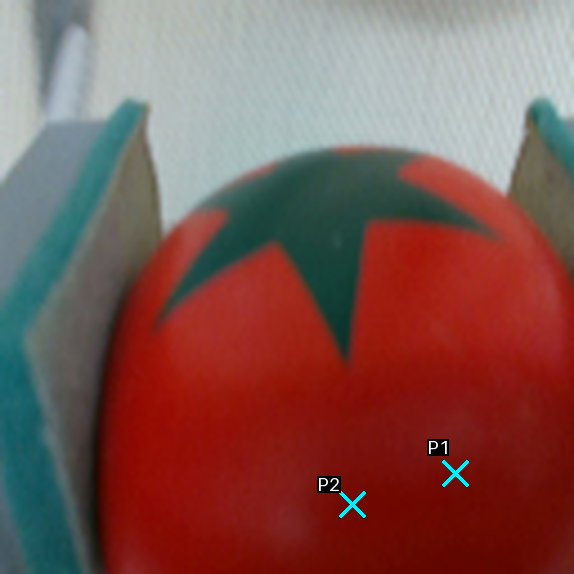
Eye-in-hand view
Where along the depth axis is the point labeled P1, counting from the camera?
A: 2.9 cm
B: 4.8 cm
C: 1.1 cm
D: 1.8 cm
B

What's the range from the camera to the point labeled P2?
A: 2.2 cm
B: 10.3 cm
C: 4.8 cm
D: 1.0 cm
C

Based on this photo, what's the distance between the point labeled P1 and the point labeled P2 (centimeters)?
0.9 cm

